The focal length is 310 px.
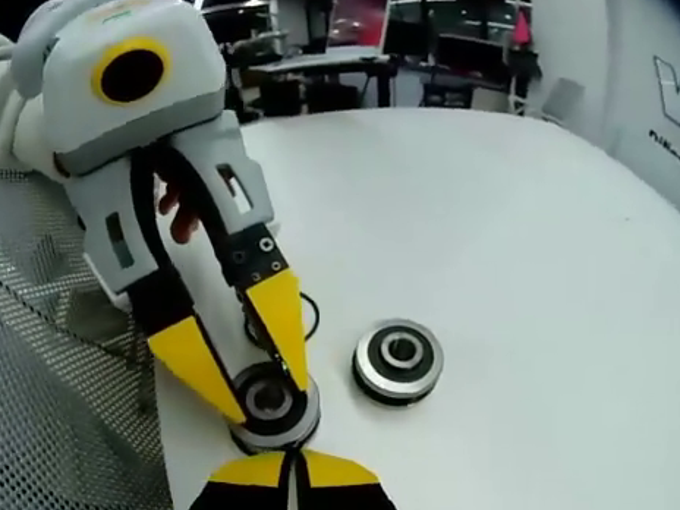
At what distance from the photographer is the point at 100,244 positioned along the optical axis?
0.319 feet

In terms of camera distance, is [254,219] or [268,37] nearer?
[254,219]

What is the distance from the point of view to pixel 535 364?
0.482ft

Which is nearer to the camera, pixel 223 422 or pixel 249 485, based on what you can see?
pixel 249 485

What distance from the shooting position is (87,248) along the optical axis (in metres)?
0.095

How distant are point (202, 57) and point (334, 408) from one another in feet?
0.522

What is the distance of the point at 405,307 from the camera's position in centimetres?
18.0

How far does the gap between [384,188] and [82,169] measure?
257mm

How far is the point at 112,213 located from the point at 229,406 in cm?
9.3

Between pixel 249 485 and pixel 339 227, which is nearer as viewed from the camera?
pixel 249 485

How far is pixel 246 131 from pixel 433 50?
2.494 metres

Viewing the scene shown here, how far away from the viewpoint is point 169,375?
0.138 m

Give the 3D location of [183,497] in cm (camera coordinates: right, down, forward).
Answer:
(-6.4, 10.4, 9.0)

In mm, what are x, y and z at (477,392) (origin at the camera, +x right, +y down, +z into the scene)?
(72, 66, 136)

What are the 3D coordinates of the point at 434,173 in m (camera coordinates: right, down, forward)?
(0.110, -0.095, 0.339)

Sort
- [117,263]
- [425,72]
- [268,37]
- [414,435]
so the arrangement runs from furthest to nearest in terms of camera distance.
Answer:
[268,37], [425,72], [414,435], [117,263]

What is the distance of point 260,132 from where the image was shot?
1.555ft

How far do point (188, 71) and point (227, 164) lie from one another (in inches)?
1.84

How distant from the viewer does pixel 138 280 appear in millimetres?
99

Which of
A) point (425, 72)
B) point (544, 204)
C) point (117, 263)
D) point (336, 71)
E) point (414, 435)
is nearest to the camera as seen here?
point (117, 263)

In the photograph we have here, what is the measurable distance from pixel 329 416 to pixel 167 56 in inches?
6.40

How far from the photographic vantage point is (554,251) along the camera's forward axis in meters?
0.235

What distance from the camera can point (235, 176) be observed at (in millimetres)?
127
